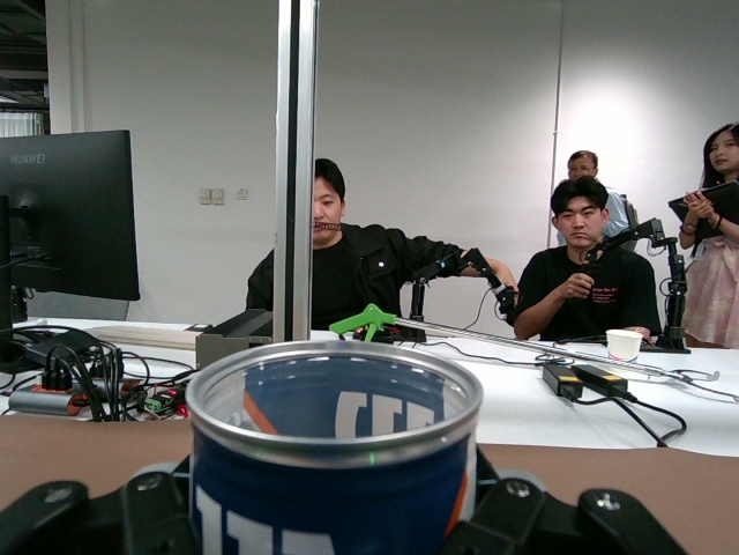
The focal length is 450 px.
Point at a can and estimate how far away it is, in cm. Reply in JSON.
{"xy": [335, 445], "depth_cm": 8.2}
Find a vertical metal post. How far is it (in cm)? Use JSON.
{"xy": [298, 323], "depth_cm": 53.6}
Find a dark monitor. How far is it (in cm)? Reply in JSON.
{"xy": [67, 231], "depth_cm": 86.0}
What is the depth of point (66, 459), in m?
0.50
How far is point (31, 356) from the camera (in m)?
0.84
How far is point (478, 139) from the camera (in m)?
3.39
